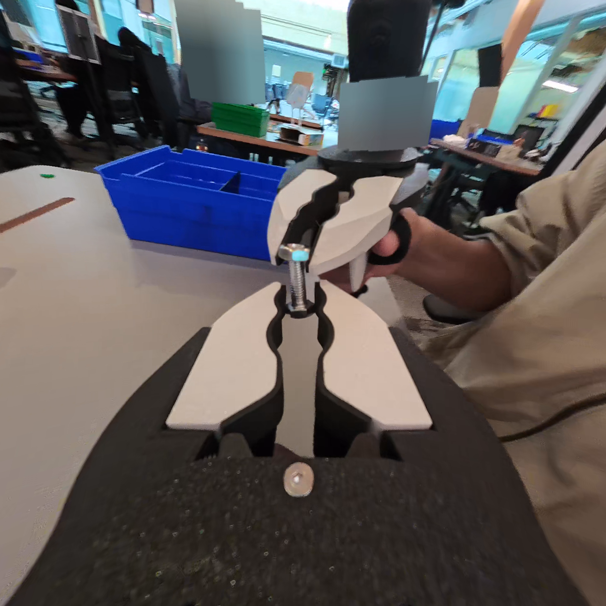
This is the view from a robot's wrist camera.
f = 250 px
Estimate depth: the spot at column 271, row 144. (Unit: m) Its depth is about 1.46m.
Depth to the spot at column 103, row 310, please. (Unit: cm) 28cm from the camera.
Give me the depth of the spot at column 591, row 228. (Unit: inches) Approximately 10in.
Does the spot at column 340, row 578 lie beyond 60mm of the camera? No.
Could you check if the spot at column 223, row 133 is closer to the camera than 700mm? No.
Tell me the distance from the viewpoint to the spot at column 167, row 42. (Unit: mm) Roughly 4572mm from the viewpoint.
